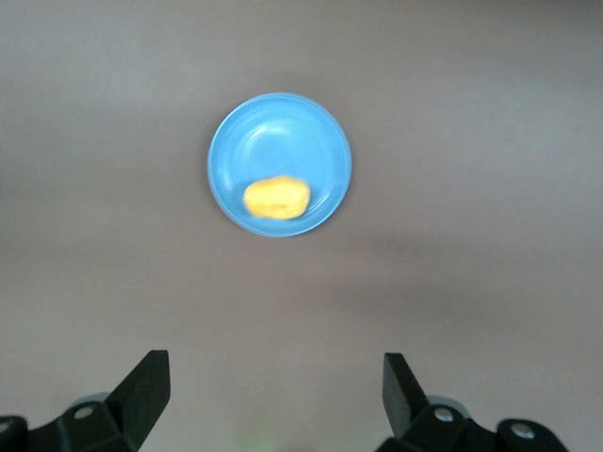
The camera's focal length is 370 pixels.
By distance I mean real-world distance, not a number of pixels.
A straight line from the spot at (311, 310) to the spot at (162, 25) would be 46.1 centimeters long.
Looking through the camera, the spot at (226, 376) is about 60.2 centimeters away.
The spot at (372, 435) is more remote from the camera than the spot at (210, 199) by 10.1 centimeters.
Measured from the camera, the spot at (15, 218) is 53.3 centimeters away.
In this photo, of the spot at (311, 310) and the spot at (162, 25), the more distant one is the spot at (311, 310).
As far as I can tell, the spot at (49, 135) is 51.0 centimeters from the camera.
